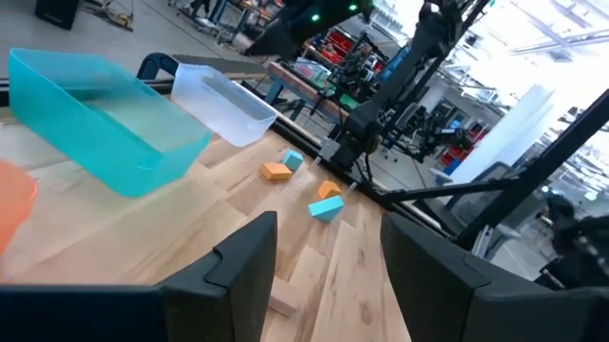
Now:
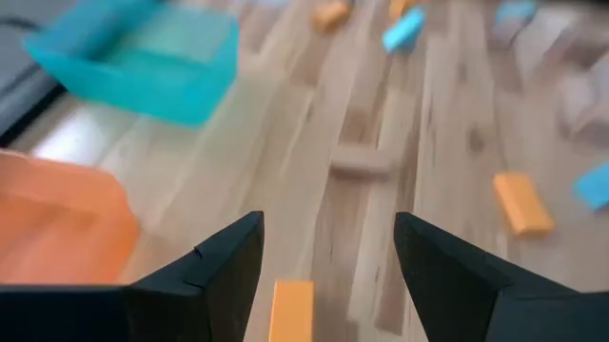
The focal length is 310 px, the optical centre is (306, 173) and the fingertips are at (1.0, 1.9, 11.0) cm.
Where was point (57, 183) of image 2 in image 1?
out of view
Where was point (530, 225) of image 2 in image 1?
out of view
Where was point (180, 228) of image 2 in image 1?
[61, 279]
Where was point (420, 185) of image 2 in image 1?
[316, 333]
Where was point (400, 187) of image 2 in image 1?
[300, 328]
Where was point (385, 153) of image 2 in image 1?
[293, 293]
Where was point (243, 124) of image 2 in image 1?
[172, 215]
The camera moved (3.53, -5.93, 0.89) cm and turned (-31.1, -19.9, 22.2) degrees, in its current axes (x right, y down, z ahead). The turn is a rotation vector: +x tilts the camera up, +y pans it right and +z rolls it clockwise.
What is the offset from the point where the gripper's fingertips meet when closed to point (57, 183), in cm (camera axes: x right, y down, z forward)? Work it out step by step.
Match in image 1: out of view, so can't triangulate
Estimated depth ~ 26.1 cm
Right of the camera ~ -21.3 cm
Down from the camera ~ 0.9 cm
Offset = (right, down, depth) - fingertips = (-21.3, 0.9, 26.1) - (1.0, 1.9, 11.0) = (-22.3, -1.0, 15.1) cm
If I closed now, would that point be between the fingertips? no
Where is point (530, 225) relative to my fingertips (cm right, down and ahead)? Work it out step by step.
Match in image 1: out of view, so can't triangulate
Estimated depth ~ 28.0 cm
Right of the camera ~ 20.5 cm
Down from the camera ~ 4.8 cm
Offset = (right, down, depth) - fingertips = (20.5, 4.8, 28.0) - (1.0, 1.9, 11.0) = (19.5, 2.9, 17.0) cm
If I closed now, would that point be between the fingertips? no
